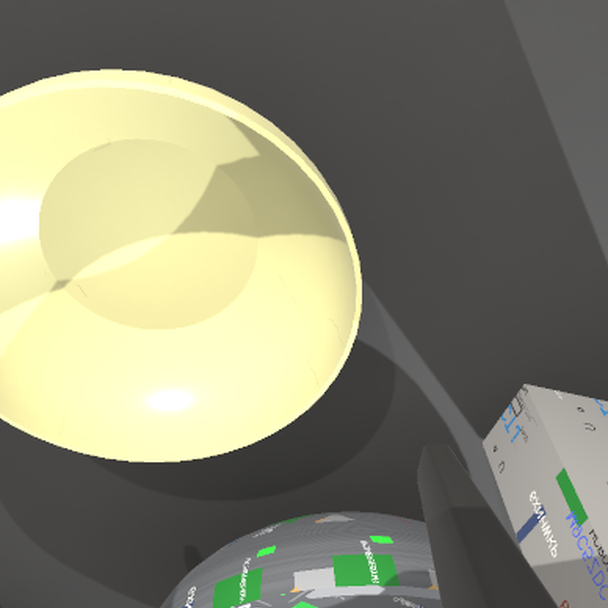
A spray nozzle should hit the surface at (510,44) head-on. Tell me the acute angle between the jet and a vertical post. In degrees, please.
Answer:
~0 deg
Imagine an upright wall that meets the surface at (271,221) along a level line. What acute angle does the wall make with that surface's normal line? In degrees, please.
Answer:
~30 deg
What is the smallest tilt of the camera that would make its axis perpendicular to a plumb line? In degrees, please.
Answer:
~54 deg
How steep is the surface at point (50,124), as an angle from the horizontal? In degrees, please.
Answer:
~38 deg
